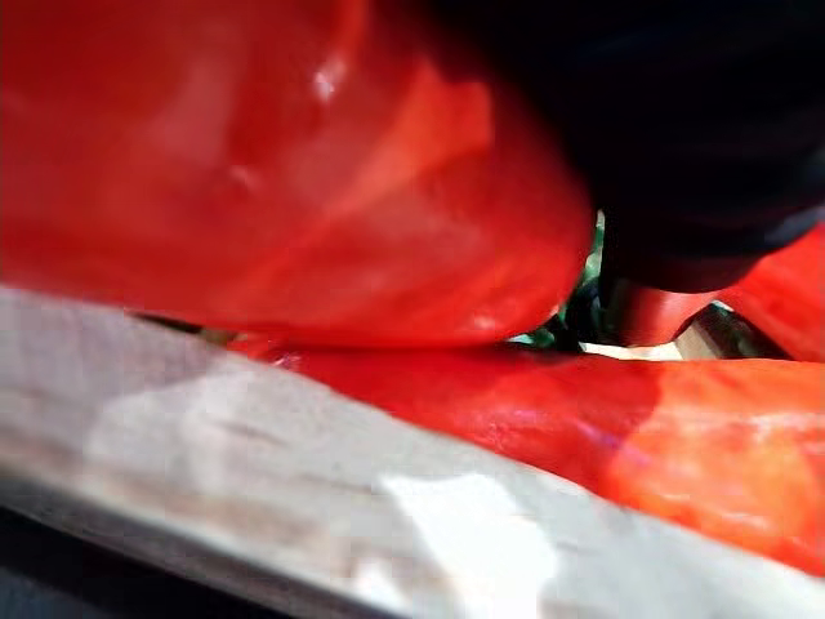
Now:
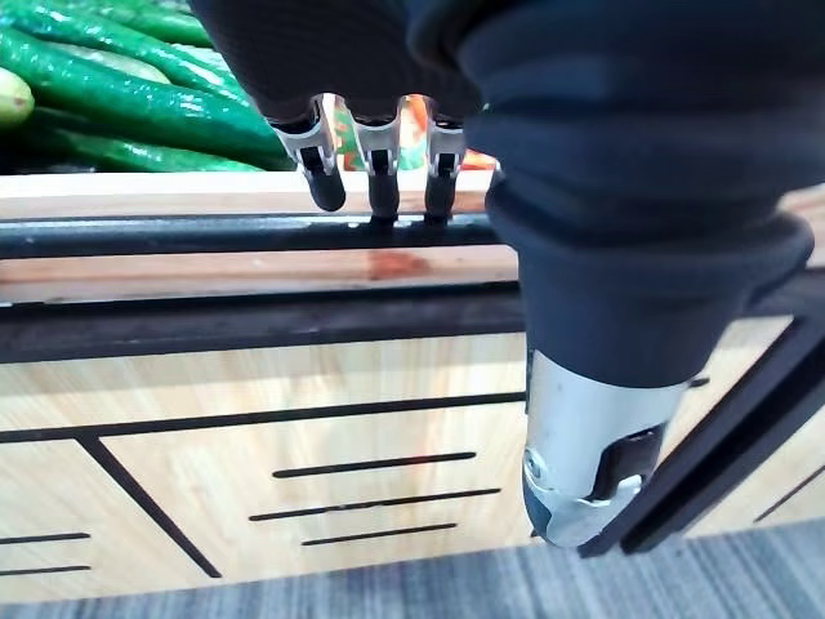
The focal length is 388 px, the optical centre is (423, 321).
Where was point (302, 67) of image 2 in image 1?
moved
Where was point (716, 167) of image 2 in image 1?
moved
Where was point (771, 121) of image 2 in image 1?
moved
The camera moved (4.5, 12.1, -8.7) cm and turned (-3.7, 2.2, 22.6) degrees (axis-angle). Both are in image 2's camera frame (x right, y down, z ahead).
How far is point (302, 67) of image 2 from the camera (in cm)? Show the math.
Match in image 1: it moved, so can't triangulate
Estimated depth ≈ 6.2 cm
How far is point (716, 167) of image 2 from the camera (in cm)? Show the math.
Match in image 1: it moved, so can't triangulate
Estimated depth ≈ 3.9 cm
